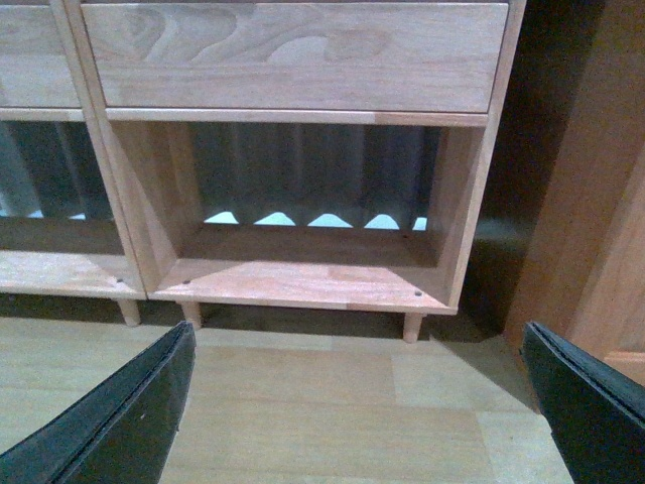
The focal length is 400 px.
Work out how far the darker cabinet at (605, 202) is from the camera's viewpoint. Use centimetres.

53.1 centimetres

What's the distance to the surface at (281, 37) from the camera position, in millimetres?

509 millimetres

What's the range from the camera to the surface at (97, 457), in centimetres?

6.4 centimetres

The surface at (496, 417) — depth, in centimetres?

67.8 centimetres

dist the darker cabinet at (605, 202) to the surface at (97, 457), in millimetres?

631 millimetres

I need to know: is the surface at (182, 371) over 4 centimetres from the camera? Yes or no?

Yes

